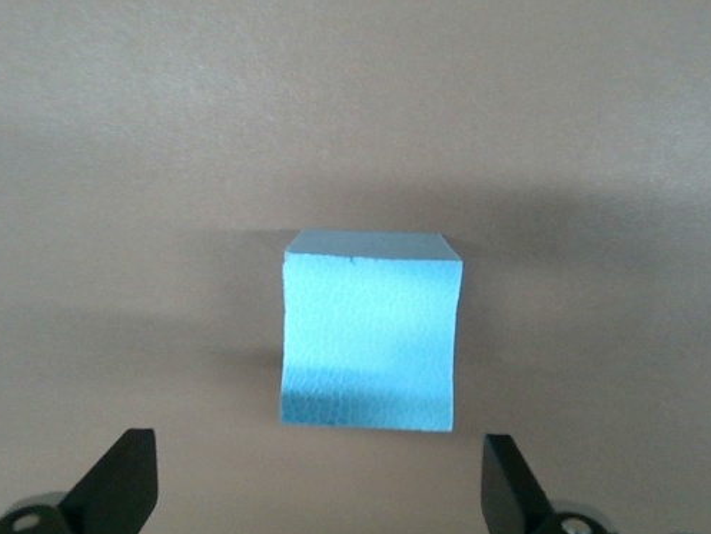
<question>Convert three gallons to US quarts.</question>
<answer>12 quarts</answer>
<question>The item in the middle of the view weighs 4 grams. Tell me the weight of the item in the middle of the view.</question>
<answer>It weighs 4 grams.</answer>
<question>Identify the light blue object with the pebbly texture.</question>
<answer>It is a block that looks like foam.</answer>
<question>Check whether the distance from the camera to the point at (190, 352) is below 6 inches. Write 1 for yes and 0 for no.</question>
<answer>0</answer>
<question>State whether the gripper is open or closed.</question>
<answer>It is open.</answer>
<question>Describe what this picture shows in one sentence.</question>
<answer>A light blue block with a textured face sits on a plain greyish-brown surface, with two black gripper fingers at the bottom edge of the view.</answer>
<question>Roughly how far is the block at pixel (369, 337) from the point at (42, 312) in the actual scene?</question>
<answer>approximately 6.1 inches</answer>
